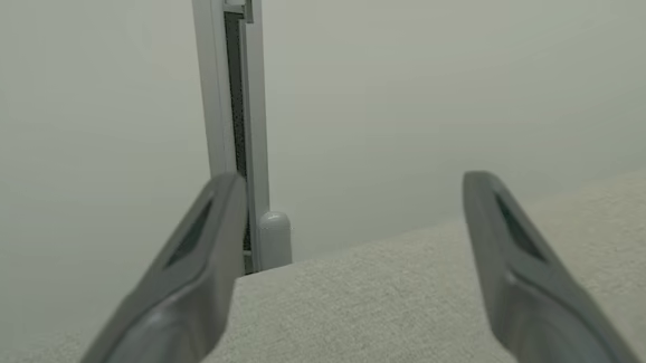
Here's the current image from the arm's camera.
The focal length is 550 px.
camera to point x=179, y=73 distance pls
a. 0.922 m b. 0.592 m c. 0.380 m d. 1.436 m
b. 0.592 m
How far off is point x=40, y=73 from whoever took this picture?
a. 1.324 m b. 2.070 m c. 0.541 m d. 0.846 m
c. 0.541 m
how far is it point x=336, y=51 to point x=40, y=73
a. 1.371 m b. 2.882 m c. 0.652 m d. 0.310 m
d. 0.310 m
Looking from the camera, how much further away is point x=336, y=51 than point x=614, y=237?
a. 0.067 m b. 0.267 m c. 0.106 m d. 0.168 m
b. 0.267 m
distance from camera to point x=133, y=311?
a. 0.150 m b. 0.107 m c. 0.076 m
c. 0.076 m
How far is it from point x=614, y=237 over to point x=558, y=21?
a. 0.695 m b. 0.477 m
b. 0.477 m
